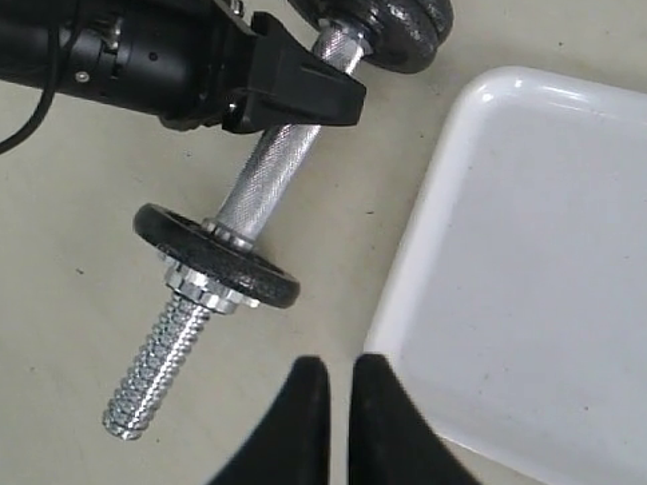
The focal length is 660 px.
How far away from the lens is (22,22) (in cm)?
22.7

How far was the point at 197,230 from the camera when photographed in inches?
11.03

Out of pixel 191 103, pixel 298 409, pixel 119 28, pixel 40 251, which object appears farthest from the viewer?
pixel 40 251

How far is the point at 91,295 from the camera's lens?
0.42 m

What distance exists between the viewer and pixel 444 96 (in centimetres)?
36.6

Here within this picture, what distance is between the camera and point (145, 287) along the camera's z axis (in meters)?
0.41

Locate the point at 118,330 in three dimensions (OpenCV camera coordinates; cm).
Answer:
(-12.4, 5.3, 40.6)

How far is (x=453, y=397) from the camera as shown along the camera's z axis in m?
0.34

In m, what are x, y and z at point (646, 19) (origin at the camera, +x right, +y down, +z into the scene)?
(0.168, -0.116, 0.339)

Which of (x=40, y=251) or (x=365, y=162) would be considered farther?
(x=40, y=251)

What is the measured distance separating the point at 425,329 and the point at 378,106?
130 millimetres

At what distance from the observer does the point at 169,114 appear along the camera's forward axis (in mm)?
277

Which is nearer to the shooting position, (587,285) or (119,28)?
(119,28)

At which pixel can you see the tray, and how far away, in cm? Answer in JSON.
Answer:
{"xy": [582, 270], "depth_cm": 32.8}

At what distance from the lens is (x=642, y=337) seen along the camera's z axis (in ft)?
1.03

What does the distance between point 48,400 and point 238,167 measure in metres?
0.18

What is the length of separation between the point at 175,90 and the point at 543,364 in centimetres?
21.6

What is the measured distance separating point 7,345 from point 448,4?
0.34 metres
